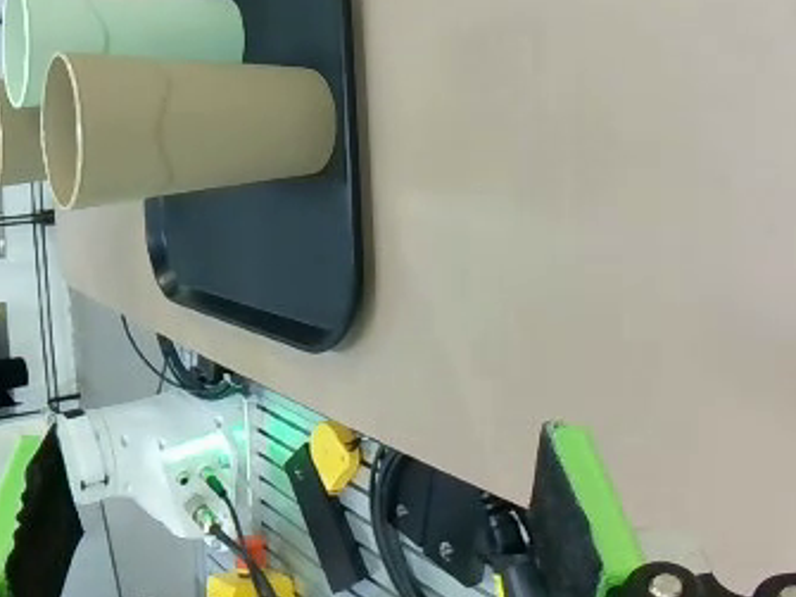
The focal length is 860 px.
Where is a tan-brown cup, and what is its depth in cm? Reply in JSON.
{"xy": [134, 127], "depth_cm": 43.4}
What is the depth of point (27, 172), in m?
0.65
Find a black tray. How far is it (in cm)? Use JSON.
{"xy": [262, 258], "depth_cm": 59.8}
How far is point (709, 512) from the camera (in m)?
0.29
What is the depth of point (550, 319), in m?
0.37
